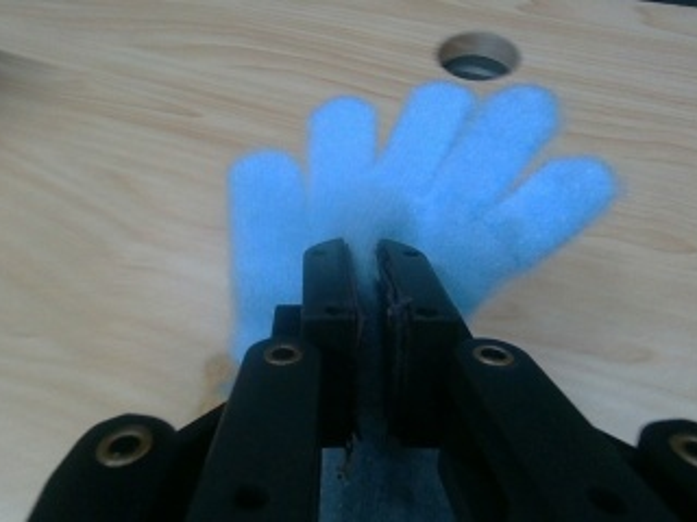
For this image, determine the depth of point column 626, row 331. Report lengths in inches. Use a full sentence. From the viewpoint of this photo, point column 626, row 331 is 7.7 in away.
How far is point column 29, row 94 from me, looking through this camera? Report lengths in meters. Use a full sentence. Point column 29, row 94 sits 0.298 m from the camera.
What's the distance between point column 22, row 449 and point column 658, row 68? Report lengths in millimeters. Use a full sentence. As the crow flies, point column 22, row 449 to point column 658, row 68 is 372 mm.
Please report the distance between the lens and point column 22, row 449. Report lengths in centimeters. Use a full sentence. From the lens, point column 22, row 449 is about 17.6 cm away.
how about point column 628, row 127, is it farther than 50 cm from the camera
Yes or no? no
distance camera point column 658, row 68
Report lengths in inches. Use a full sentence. Along the camera's viewing axis, point column 658, row 68 is 11.1 in out.
